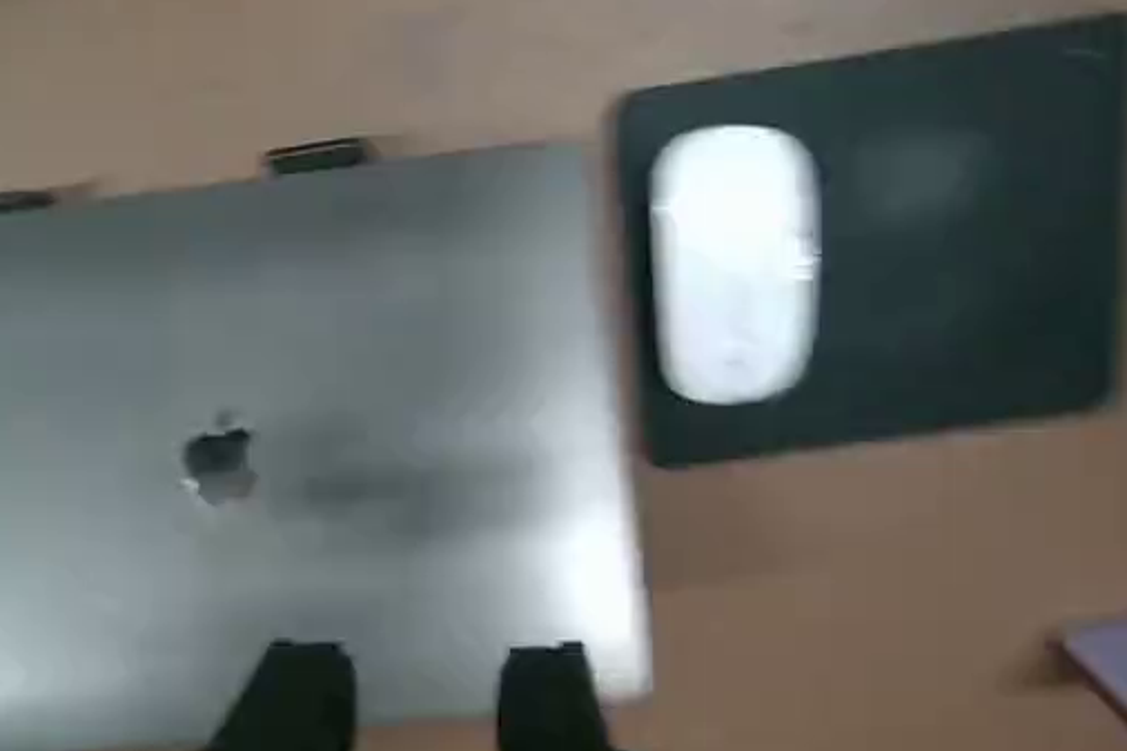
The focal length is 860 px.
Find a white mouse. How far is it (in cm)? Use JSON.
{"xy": [733, 188], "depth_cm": 33.6}
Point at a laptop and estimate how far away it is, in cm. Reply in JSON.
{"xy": [165, 433], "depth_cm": 33.4}
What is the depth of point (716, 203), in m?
0.337
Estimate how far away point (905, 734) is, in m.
0.437
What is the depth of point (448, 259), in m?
0.331
